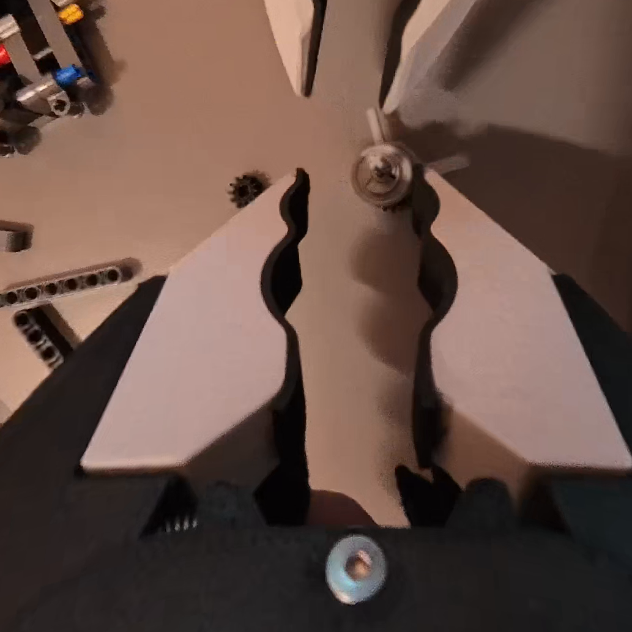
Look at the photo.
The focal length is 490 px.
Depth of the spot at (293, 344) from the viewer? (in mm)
82 millimeters.
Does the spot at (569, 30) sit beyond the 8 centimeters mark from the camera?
yes
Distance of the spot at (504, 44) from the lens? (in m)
About 0.163 meters.
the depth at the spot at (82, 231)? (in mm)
Around 199 millimeters.
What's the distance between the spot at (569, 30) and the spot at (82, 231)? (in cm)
Estimated: 20.1 centimeters.
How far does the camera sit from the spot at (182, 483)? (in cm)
Estimated at 6.9 centimeters.
